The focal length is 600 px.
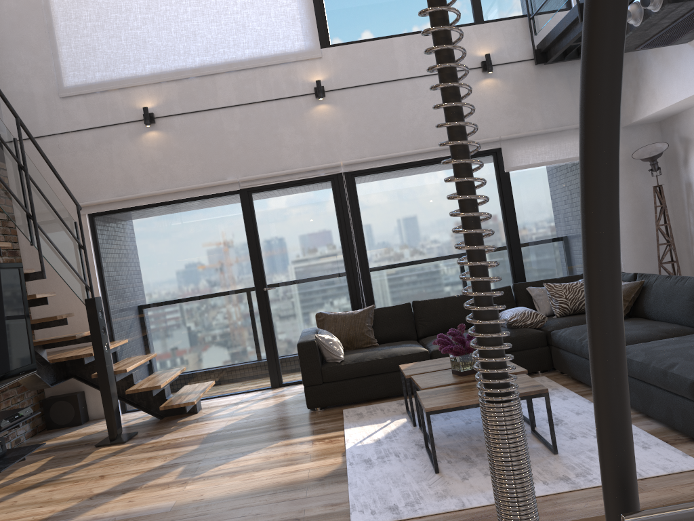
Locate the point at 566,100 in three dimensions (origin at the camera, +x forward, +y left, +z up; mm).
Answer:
(6092, -2229, 1719)

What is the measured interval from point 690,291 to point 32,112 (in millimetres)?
6020

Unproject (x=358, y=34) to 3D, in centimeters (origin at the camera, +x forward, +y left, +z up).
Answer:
(610, -12, 239)

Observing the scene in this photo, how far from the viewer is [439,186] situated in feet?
20.2

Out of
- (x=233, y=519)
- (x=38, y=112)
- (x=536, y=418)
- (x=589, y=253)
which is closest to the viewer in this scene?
(x=589, y=253)

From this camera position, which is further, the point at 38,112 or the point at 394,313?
the point at 38,112

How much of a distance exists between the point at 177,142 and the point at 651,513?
20.5ft

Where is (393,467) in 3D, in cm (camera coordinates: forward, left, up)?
(333, -26, -110)

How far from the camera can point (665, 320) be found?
4355 millimetres

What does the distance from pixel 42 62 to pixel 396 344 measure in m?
4.44

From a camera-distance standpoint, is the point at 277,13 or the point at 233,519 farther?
the point at 277,13

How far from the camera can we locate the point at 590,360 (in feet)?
0.65

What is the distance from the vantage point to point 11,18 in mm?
5949

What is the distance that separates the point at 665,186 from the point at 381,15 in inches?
133

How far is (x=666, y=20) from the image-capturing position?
4.18m

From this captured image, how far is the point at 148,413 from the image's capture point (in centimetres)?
552

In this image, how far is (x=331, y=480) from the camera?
10.8 feet

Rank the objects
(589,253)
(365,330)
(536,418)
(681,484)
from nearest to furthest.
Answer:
(589,253), (681,484), (536,418), (365,330)

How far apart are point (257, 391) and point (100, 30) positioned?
3.92m

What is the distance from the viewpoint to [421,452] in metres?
3.50

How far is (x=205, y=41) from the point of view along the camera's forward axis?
5.99m

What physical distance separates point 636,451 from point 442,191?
362 cm
